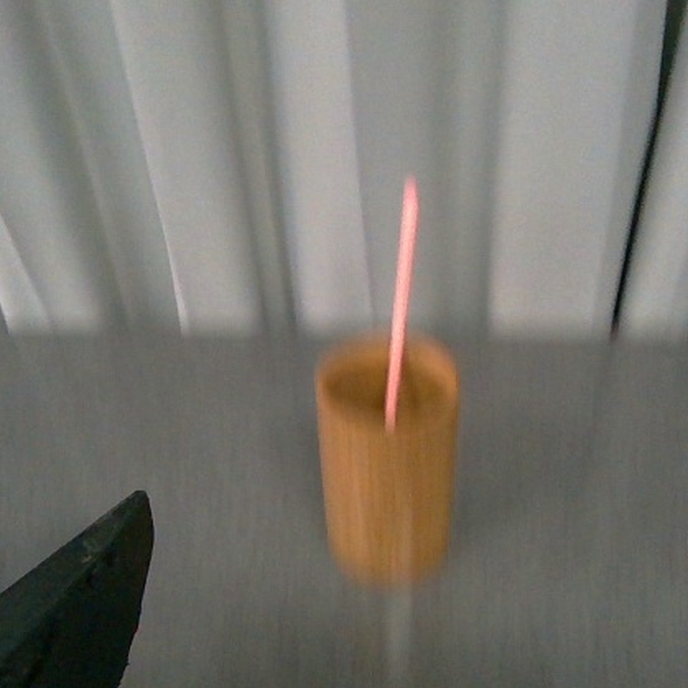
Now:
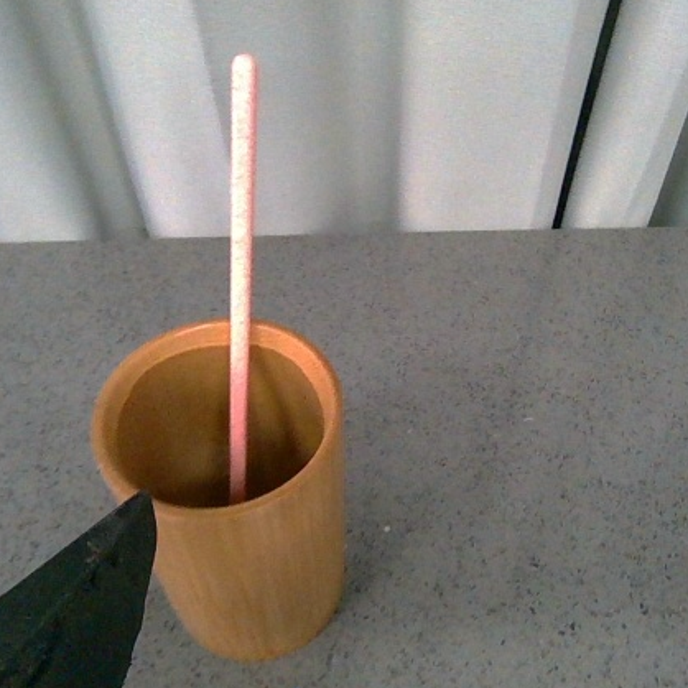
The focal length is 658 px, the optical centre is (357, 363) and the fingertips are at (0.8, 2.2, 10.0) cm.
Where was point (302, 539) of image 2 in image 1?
[426, 486]
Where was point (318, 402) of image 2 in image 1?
[445, 392]
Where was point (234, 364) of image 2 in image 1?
[390, 378]
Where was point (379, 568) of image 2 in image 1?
[473, 546]
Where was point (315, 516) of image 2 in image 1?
[436, 471]
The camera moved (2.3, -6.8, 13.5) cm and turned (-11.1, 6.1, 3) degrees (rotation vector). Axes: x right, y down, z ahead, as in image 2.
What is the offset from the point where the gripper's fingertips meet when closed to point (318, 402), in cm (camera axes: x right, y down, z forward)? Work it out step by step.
Same point in image 1: (445, 392)
Lens distortion: small
Without the rotation = (445, 392) rotated by (11.1, -6.1, -3) degrees = (373, 261)
Parallax in y = 261 − 402 = -141 px
Pixels from centre = 261 − 363 = -102 px
Depth = (focal length × move down − pixels from centre × move ahead) ÷ parallax = (658 × (-6.8) − (-102) × 13.5) ÷ (-141) = (-4474.4 − (-1377)) ÷ (-141) = -3097.4 ÷ (-141) = 22.0 cm
Right of the camera = (x − centre x) × depth ÷ focal length = (318 − 357) × 22.0 ÷ 658 = -1.3 cm
Down from the camera = (y − centre y) × depth ÷ focal length = (402 − 363) × 22.0 ÷ 658 = 1.3 cm
Offset = (right, down, depth) − fingertips = (-1.3, 1.3, 22.0) − (0.8, 2.2, 10.0) = (-2.1, -0.9, 12.0) cm
Would closing now pinch that exact spot? no
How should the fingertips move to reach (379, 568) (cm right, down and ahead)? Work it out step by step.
Same point in image 1: (473, 546)
Lens distortion: small
Without the rotation = (473, 546) rotated by (11.1, -6.1, -3) degrees = (405, 408)
Parallax in y = 408 − 568 = -160 px
Pixels from centre = 408 − 363 = 45 px
Depth = (focal length × move down − pixels from centre × move ahead) ÷ parallax = (658 × (-6.8) − 45 × 13.5) ÷ (-160) = (-4474.4 − 607.5) ÷ (-160) = -5081.9 ÷ (-160) = 31.8 cm
Right of the camera = (x − centre x) × depth ÷ focal length = (379 − 357) × 31.8 ÷ 658 = 1.1 cm
Down from the camera = (y − centre y) × depth ÷ focal length = (568 − 363) × 31.8 ÷ 658 = 9.9 cm
Offset = (right, down, depth) − fingertips = (1.1, 9.9, 31.8) − (0.8, 2.2, 10.0) = (0.3, 7.7, 21.8) cm
Would closing now pinch that exact spot? no
